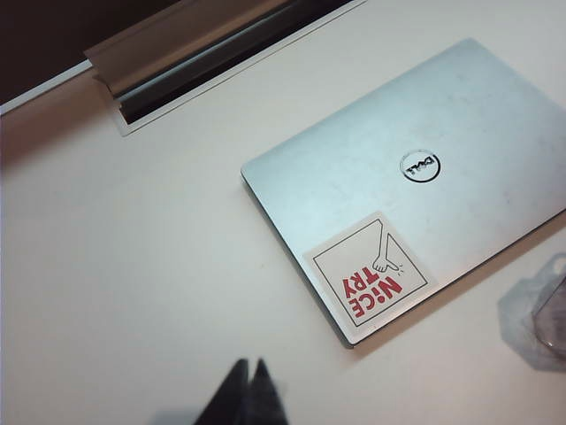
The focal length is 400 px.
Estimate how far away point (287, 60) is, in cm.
54.6
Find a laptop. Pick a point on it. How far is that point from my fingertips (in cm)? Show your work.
Where the fingertips would meet: pixel (251, 374), depth ≈ 9.5 cm
Laptop: pixel (416, 177), depth ≈ 41.5 cm
Forward = object depth − fingertip depth = 41.5 − 9.5 = 32.0 cm
Right of the fingertips ≈ 13.9 cm
Down from the fingertips ≈ -7.5 cm
Distance = √(forward² + right² + down²) = √(32.0² + 13.9² + (-7.5)²) = 35.7 cm
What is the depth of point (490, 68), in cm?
46.4
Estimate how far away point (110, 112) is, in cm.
55.0
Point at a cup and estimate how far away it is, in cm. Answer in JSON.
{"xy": [541, 317], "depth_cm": 35.7}
